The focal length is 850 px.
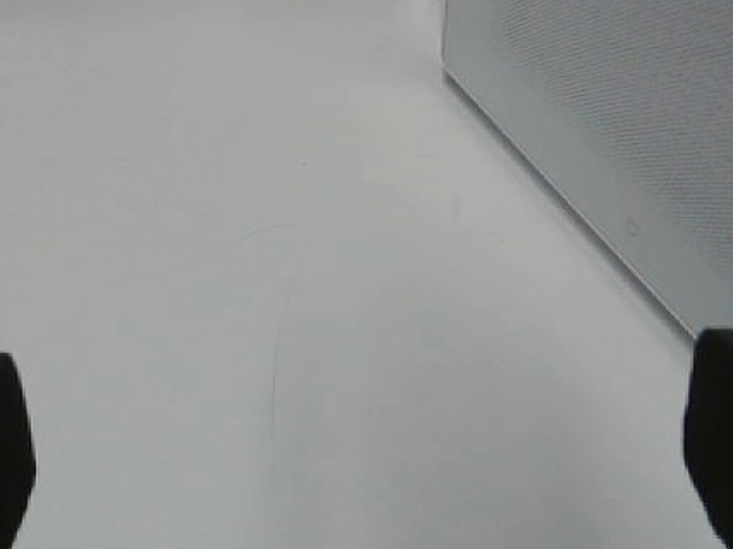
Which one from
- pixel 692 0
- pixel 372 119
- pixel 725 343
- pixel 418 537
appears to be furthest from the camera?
pixel 372 119

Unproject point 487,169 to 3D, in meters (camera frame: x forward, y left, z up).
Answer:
(0.491, -0.071, 0.061)

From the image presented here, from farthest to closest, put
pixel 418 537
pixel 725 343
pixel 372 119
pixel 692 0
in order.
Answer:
pixel 372 119 → pixel 418 537 → pixel 692 0 → pixel 725 343

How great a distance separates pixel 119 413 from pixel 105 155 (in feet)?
0.570

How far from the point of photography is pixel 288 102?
0.528 meters

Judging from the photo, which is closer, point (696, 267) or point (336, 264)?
point (696, 267)

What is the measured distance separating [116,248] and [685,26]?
0.993ft

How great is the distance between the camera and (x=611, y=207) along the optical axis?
430 millimetres

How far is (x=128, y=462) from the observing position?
0.386m

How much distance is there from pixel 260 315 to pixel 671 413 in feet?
0.660

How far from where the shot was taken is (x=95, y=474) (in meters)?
0.383

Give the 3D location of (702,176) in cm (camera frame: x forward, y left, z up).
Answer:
(35.8, -14.1, 4.1)

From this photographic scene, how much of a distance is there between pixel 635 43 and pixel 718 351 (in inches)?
10.99

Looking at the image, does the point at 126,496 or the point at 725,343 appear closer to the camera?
the point at 725,343

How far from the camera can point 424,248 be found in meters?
0.457

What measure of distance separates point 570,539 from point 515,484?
3.1 cm

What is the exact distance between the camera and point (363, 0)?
591mm

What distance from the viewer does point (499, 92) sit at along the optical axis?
1.584ft

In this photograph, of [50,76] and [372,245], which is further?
[50,76]

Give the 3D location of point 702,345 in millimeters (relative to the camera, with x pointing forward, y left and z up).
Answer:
(119, -46, -10)

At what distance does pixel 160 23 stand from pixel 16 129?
12.8 centimetres

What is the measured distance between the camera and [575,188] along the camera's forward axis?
455 mm

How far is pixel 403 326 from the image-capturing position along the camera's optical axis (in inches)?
16.84
